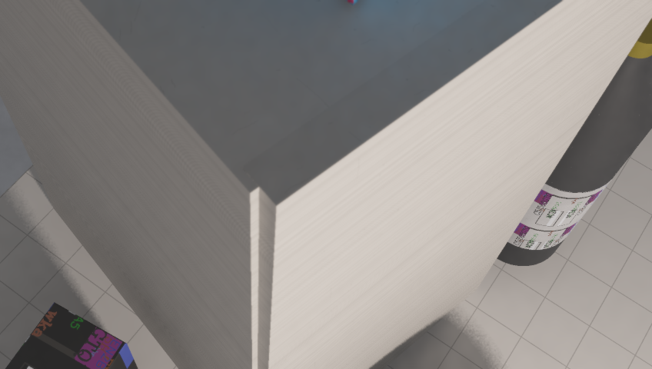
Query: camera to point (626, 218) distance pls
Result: 852 mm
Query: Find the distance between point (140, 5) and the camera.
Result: 306 mm
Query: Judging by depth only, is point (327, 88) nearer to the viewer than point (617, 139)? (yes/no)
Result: yes
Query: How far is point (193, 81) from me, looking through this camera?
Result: 293 mm
